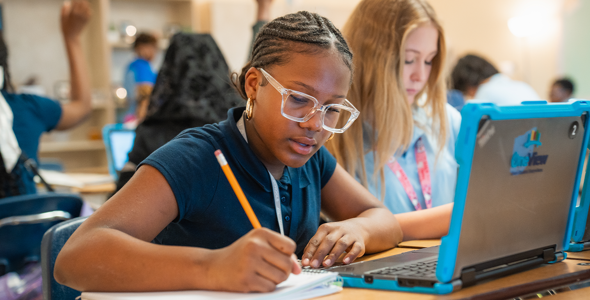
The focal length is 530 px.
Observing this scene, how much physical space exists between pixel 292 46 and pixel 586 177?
0.66m

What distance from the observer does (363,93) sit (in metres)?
1.77

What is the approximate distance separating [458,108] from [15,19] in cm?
425

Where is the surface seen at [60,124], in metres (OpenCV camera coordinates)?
(-1.21, -0.13, 2.72)

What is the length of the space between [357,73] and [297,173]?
2.12ft

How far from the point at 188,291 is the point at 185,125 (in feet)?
4.56

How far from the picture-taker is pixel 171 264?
2.52 ft

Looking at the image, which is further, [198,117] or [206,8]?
[206,8]

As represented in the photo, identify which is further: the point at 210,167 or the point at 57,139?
the point at 57,139

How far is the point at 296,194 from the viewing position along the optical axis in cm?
121

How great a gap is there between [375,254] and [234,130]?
1.33 ft

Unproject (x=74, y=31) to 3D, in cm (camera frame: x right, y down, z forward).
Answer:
(-109, -58, 260)

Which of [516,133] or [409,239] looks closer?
[516,133]

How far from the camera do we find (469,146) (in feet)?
2.32

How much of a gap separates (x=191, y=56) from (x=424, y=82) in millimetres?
948

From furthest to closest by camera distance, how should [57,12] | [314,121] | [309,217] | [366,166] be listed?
[57,12]
[366,166]
[309,217]
[314,121]

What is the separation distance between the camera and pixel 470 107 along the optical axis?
0.71 meters

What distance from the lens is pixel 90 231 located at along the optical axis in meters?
0.83

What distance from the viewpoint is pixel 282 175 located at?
1.21m

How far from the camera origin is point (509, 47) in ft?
24.2

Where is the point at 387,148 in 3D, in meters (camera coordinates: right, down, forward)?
(0.30, 0.00, 1.71)

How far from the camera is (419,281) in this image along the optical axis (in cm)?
77

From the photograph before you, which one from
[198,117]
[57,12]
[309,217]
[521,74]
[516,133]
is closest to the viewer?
[516,133]
